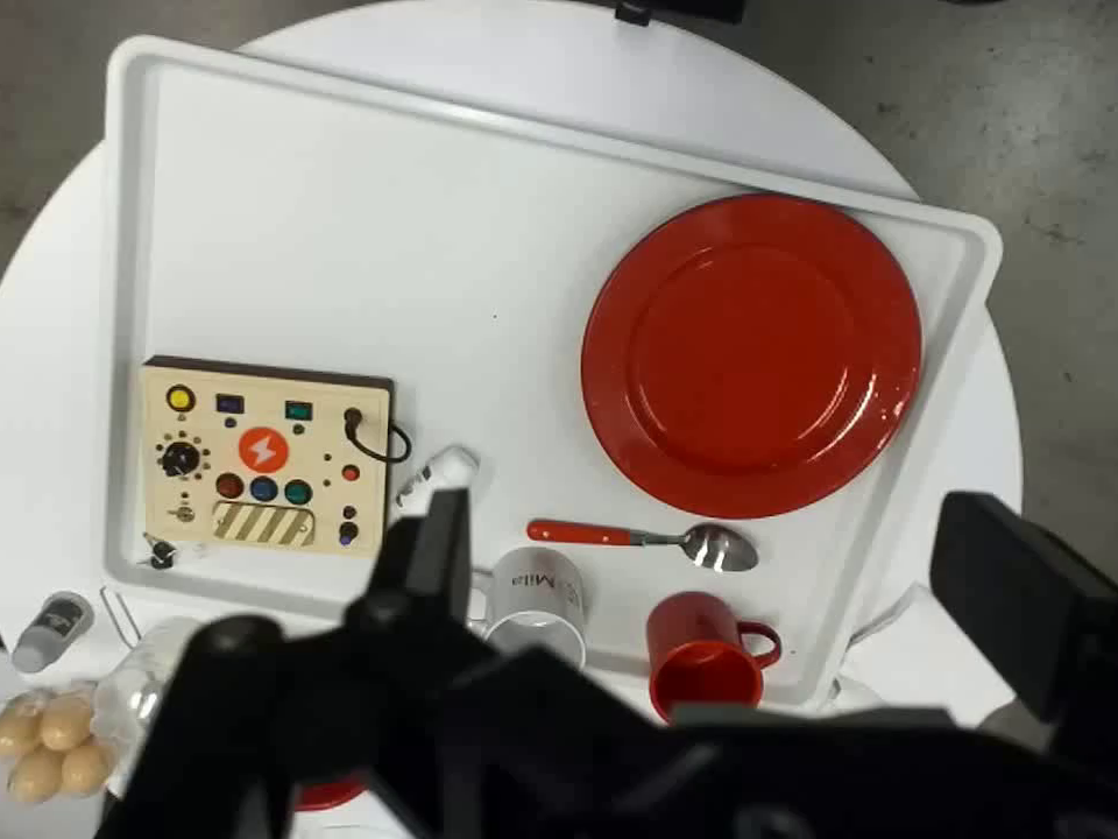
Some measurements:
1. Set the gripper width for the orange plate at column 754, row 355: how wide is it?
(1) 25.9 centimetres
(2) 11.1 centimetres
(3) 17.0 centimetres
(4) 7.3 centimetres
(1)
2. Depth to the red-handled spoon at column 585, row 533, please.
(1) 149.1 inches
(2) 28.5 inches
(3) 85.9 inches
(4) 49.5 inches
(2)
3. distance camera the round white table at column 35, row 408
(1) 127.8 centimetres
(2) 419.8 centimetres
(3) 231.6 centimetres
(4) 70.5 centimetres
(4)
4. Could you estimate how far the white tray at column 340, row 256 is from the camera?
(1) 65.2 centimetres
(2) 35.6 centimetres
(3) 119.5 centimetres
(1)
